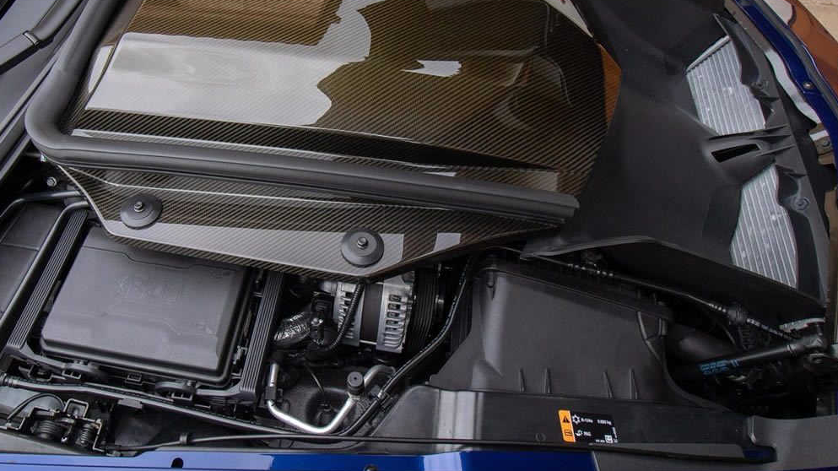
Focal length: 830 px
(1) Checking: how far is the spot at (x=516, y=409) from my camera right now?
Solution: About 94.3 centimeters
(2) distance from camera to the air intake box?
Solution: About 101.8 centimeters
(3) From where this photo was taken, how far away is the spot at (x=24, y=383)?
Solution: About 99.6 centimeters
(4) How far is the spot at (x=157, y=354) from where the picture was taken?
Solution: About 99.3 centimeters
(5) Please tell me the depth of the spot at (x=458, y=197) as seen from the camera.
Solution: About 95.1 centimeters
